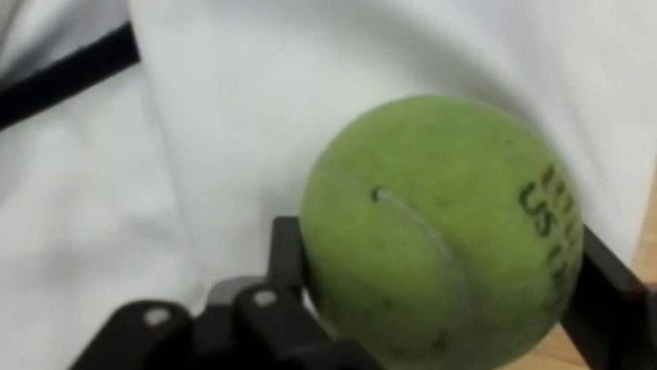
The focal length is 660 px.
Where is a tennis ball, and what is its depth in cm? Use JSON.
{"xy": [440, 234], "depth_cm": 11.9}
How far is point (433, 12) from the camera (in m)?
0.184
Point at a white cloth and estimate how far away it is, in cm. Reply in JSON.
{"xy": [260, 126], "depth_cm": 19.1}
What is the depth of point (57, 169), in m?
0.214
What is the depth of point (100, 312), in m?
0.223
